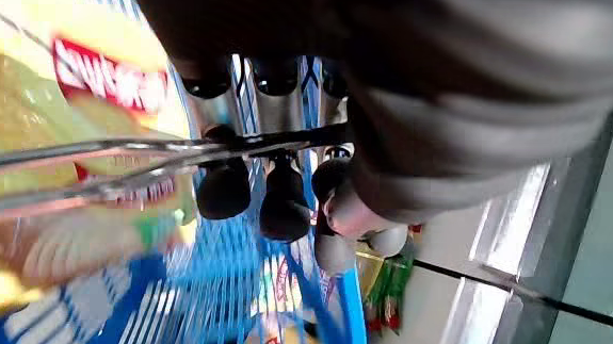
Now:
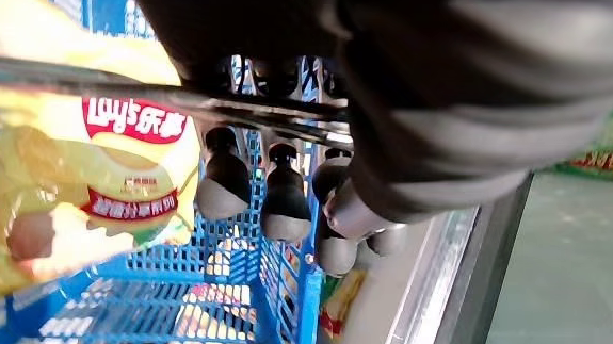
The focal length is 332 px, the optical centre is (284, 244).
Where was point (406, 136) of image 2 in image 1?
on the gripper
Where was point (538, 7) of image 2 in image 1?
on the gripper
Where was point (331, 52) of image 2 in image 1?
on the gripper
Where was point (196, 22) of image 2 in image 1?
on the gripper
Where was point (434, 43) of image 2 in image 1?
on the gripper
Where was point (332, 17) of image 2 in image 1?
on the gripper
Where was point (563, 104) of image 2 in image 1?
on the gripper
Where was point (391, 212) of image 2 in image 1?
on the gripper
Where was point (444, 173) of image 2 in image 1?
on the gripper
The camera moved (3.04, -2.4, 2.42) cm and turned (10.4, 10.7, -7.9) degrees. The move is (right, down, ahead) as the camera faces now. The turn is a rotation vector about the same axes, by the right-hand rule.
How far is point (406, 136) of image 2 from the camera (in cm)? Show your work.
Same point in image 1: it moves with the camera, so can't triangulate
Depth by eye ≈ 5.8 cm
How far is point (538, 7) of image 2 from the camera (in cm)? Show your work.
Same point in image 1: it moves with the camera, so can't triangulate
Depth by eye ≈ 3.9 cm
